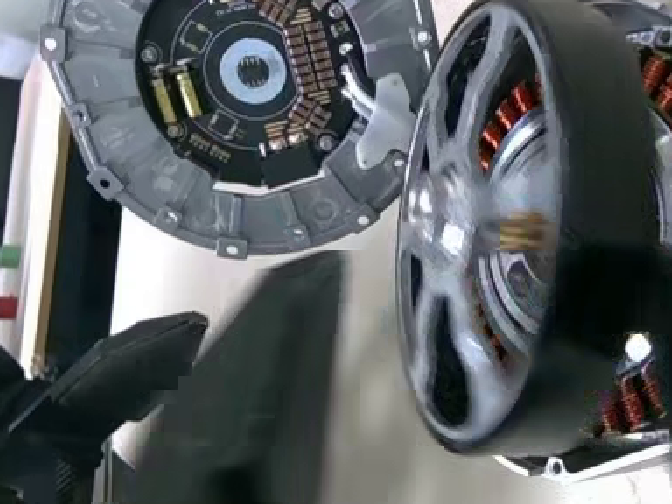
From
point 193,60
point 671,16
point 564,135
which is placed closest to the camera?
point 564,135

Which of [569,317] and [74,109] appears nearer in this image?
[569,317]

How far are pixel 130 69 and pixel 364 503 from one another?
0.168 meters

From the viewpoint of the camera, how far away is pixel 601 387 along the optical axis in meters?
0.094

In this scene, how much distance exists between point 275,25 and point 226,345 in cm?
8.4

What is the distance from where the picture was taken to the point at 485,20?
0.370 ft

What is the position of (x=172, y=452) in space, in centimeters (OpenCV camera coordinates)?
(-1.7, 2.1, 7.4)

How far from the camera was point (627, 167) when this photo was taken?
0.084 meters

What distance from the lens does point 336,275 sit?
0.346 ft

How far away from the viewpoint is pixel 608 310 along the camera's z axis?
87 mm

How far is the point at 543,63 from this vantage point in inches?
3.55

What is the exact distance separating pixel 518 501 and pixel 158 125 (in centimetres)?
12.9

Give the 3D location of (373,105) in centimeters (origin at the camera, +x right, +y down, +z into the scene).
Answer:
(0.8, -3.2, 14.7)

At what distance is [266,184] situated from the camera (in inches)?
6.00

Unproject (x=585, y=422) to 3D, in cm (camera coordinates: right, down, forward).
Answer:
(3.6, 2.5, 9.7)

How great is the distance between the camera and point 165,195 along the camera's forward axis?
151mm

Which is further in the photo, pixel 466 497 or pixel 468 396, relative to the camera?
pixel 466 497

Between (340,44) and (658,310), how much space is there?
3.46 inches

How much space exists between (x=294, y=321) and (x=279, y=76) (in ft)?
0.258

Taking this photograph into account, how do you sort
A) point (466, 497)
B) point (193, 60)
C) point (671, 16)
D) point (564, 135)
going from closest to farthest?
point (564, 135), point (671, 16), point (193, 60), point (466, 497)

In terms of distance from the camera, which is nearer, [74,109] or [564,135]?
[564,135]

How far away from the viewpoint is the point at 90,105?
14.8cm

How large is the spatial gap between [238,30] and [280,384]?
3.63 inches
